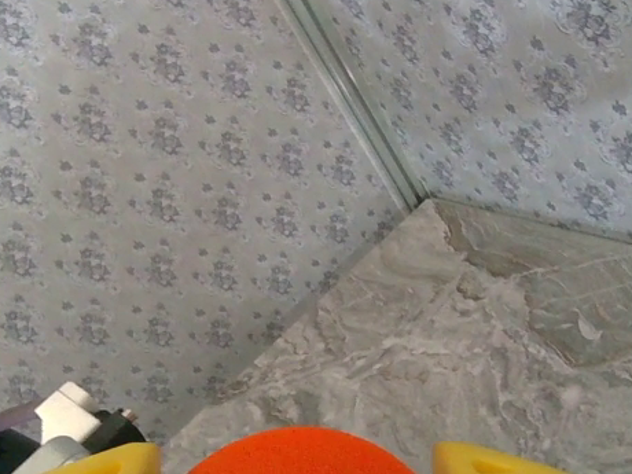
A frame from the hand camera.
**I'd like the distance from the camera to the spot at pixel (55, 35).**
23.4 inches.

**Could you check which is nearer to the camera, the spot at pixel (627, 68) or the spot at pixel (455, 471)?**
The spot at pixel (455, 471).

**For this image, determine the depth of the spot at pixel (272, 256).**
30.5 inches.

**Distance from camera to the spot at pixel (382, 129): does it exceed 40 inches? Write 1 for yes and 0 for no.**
0

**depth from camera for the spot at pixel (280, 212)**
30.1 inches.

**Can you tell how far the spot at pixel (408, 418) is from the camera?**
20.0 inches.

